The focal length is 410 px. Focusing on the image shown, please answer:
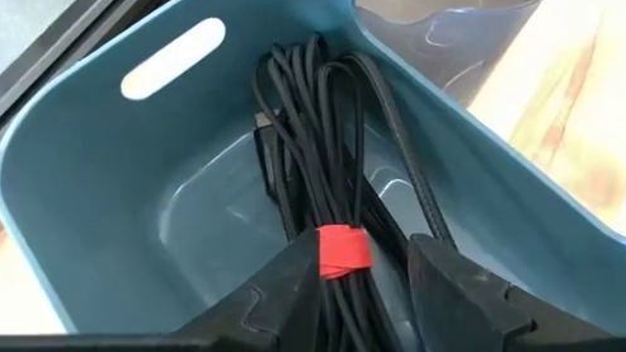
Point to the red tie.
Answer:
[346, 250]

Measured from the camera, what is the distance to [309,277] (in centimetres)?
8.3

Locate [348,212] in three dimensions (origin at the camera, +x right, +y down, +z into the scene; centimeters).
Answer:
(1.5, 1.5, 17.3)

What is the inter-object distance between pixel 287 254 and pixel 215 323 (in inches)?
1.21

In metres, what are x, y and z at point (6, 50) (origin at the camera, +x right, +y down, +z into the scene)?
(-1.055, -0.434, 1.444)

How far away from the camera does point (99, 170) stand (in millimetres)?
171

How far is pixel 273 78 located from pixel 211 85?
0.029 meters

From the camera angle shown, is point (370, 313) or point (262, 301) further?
point (370, 313)

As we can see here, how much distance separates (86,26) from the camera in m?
0.258

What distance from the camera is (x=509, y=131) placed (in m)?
0.209

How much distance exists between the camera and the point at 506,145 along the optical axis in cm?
15.5

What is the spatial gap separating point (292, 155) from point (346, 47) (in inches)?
2.22

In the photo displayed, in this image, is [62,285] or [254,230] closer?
[62,285]

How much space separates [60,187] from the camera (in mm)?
152

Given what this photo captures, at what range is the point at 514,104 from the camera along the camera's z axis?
214 mm

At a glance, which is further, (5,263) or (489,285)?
(5,263)

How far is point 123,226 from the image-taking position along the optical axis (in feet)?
0.600

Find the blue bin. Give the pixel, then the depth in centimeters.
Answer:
(109, 136), 17.1 centimeters

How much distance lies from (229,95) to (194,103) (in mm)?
18
